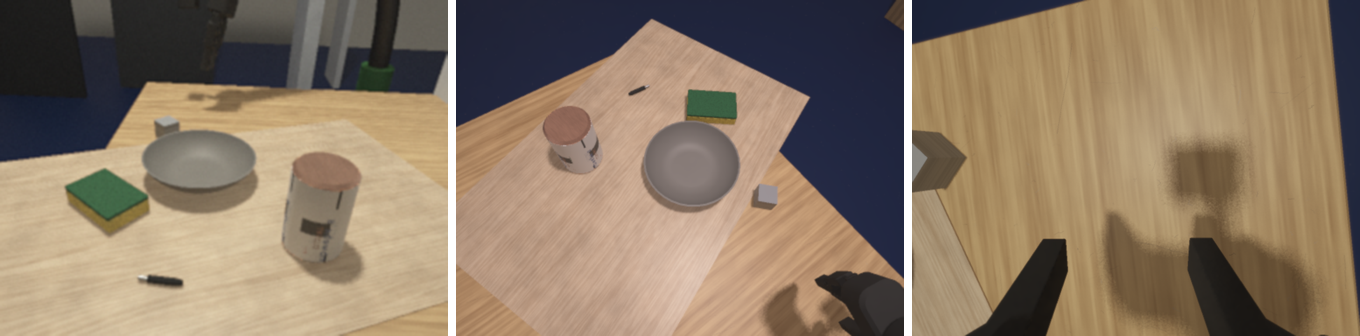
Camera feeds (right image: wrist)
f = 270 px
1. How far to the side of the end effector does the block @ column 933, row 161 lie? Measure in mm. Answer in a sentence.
Relative to the jaws, the side-to-side position of the block @ column 933, row 161 is 138 mm to the left.
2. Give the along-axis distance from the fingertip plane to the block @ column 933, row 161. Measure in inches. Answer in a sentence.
Along where the gripper points, the separation between its tips and the block @ column 933, row 161 is 3.5 in.
